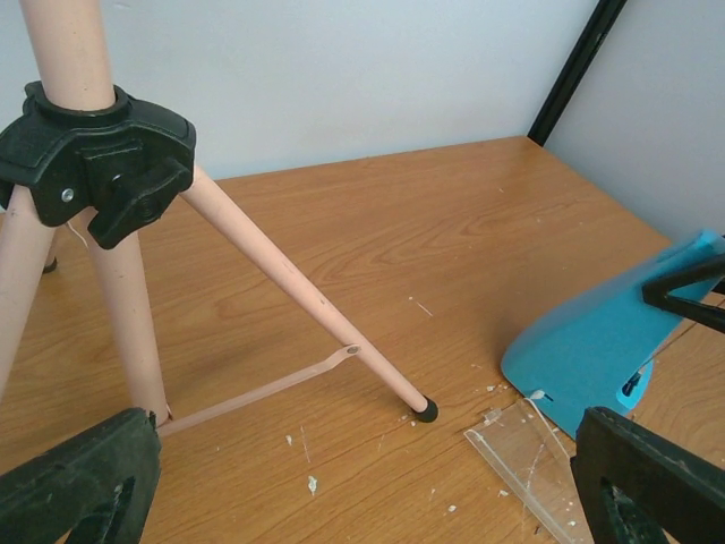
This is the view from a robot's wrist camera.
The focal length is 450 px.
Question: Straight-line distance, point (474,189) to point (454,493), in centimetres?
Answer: 45.9

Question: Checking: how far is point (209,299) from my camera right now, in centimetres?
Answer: 42.5

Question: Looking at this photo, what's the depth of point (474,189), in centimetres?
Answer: 67.8

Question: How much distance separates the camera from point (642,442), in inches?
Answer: 2.9

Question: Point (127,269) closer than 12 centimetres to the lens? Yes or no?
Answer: no

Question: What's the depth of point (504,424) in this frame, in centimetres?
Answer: 40.1

